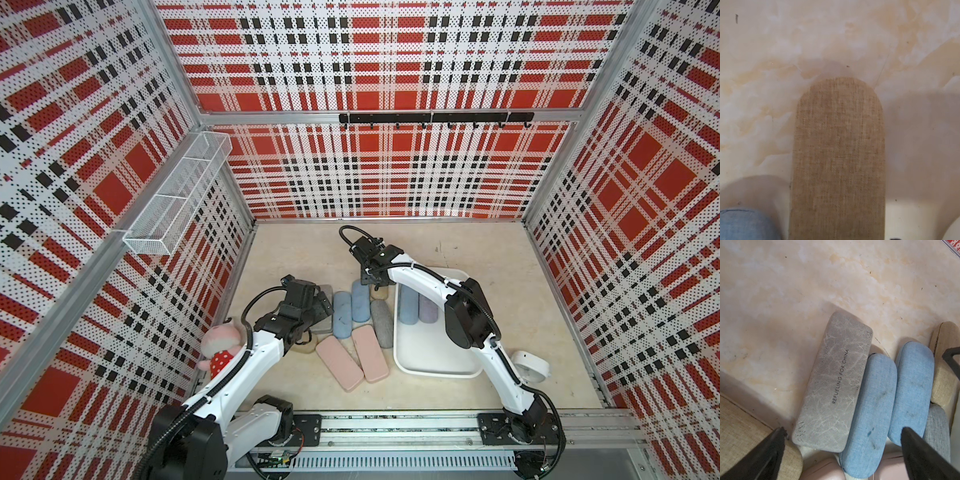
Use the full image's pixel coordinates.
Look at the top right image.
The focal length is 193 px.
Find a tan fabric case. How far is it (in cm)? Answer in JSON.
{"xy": [839, 157], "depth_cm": 12.0}
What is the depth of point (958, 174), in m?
0.143
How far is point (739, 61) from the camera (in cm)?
14.9
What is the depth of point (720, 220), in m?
0.118
